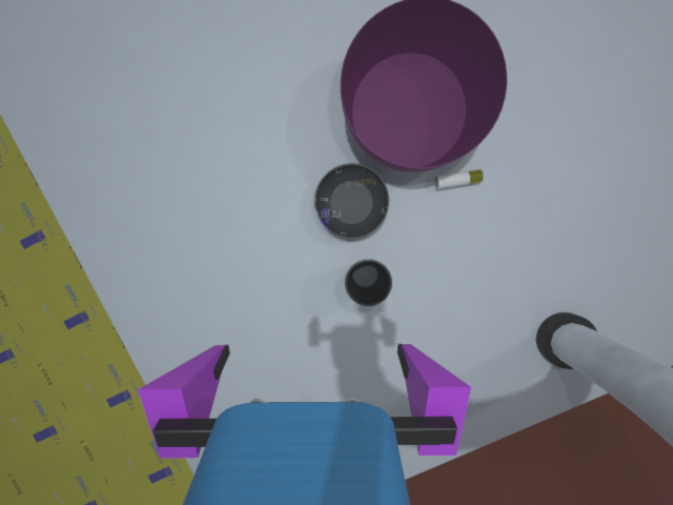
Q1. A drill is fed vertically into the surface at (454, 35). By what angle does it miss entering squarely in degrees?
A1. 81 deg

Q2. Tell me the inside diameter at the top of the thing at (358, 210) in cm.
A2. 11.2 cm

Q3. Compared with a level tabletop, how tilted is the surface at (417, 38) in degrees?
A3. 75 deg

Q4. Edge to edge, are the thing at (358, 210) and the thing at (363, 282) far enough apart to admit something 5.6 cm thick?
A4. No

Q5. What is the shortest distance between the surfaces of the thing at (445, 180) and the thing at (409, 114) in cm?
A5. 1.7 cm

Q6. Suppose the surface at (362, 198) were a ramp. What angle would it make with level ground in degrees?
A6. 0 deg

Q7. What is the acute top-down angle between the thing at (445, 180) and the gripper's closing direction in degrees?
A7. 9 deg

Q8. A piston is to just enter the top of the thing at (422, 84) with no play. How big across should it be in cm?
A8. 21.3 cm

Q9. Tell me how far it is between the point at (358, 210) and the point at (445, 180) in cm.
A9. 14.4 cm

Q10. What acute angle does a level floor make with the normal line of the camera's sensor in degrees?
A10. 85 deg

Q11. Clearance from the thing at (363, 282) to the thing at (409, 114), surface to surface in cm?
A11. 13.1 cm

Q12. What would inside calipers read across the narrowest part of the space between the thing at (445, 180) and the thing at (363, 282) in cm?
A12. 15.5 cm

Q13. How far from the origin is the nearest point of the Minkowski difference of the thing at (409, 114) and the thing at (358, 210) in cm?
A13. 1.2 cm

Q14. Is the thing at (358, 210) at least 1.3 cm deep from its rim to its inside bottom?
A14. Yes

